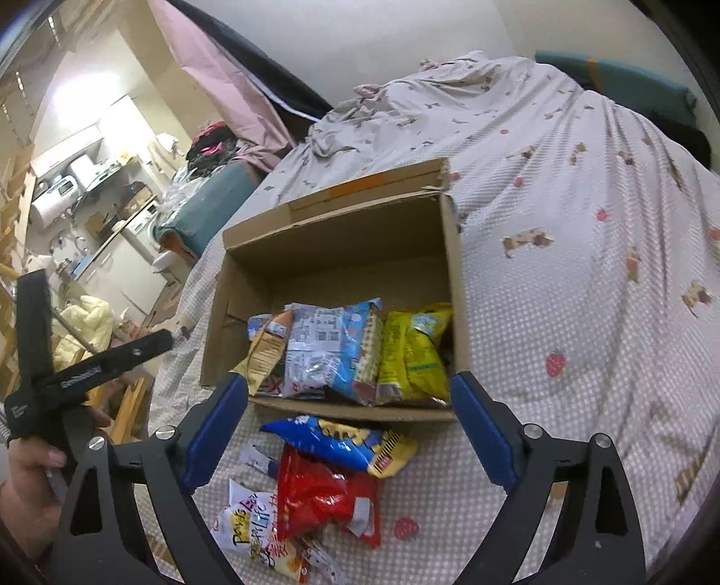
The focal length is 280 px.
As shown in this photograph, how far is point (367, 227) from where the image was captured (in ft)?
0.92

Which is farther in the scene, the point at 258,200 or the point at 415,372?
the point at 258,200

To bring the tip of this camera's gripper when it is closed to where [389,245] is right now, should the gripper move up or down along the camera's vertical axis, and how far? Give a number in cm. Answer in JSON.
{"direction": "up", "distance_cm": 9.7}

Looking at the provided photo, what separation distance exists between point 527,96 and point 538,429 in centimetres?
92.6

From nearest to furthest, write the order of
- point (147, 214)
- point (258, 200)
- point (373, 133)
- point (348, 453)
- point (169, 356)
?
point (348, 453) → point (169, 356) → point (258, 200) → point (373, 133) → point (147, 214)

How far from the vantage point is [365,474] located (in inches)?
7.59

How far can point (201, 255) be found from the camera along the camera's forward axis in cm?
58.1

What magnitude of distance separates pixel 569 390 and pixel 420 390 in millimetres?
146

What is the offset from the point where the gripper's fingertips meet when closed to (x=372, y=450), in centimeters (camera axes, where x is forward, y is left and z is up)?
(4.5, -1.6, -7.0)

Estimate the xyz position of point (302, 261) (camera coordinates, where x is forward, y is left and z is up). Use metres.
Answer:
(0.356, 0.060, 0.049)

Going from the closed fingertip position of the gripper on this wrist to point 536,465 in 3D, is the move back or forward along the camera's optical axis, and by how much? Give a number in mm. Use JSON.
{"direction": "back", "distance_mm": 78}

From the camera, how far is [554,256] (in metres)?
0.27

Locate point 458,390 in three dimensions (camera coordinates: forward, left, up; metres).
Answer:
(0.098, -0.043, -0.036)

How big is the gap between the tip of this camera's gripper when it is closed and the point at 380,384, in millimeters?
143

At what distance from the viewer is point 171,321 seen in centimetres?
191.4

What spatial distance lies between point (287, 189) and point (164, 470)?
812mm

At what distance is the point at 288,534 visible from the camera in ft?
0.55

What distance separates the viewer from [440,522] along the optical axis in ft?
0.54

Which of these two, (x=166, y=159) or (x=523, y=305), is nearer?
(x=523, y=305)

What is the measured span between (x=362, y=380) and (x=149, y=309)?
273.0 cm

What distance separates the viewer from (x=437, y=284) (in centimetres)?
29.8

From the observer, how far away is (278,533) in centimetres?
16.6

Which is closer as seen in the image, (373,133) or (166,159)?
(373,133)

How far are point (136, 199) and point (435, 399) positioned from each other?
3.27 metres

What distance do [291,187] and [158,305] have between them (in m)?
2.31

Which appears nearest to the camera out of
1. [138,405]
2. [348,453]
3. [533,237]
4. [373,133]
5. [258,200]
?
[348,453]

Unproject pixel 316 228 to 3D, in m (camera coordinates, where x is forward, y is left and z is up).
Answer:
(0.286, 0.034, 0.075)
